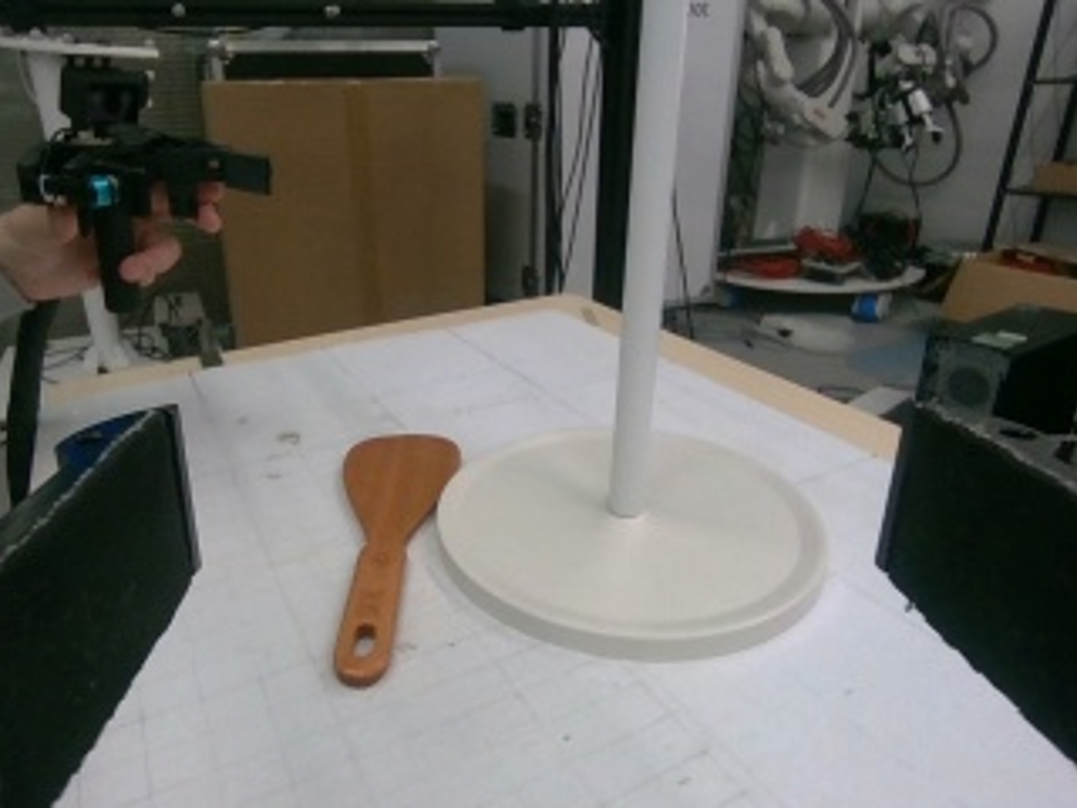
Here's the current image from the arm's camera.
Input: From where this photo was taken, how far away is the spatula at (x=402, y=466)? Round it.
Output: Looks like 47 centimetres.
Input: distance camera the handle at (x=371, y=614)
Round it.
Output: I'd say 34 centimetres.
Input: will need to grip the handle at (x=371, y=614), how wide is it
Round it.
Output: Something like 3 centimetres.
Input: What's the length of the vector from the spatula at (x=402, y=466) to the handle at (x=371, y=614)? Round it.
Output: Close to 14 centimetres.
